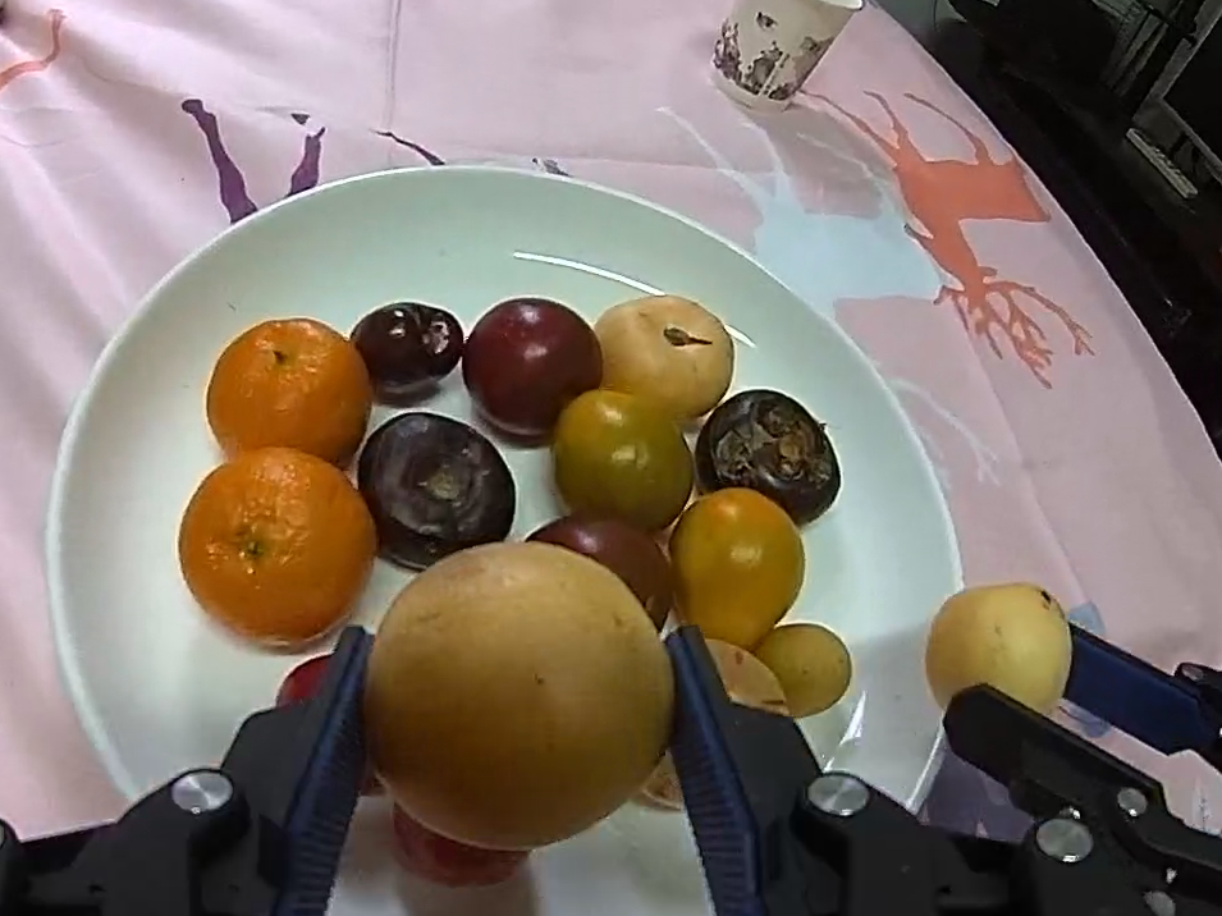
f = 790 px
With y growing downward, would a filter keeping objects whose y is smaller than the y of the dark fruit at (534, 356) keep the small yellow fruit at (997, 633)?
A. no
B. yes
A.
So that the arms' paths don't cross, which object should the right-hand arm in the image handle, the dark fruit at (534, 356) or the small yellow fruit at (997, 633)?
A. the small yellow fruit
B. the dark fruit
A.
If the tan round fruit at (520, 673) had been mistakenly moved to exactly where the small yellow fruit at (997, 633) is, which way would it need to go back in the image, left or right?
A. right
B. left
B.
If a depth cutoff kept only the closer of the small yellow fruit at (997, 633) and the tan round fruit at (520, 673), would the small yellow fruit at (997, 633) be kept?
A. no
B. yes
A.
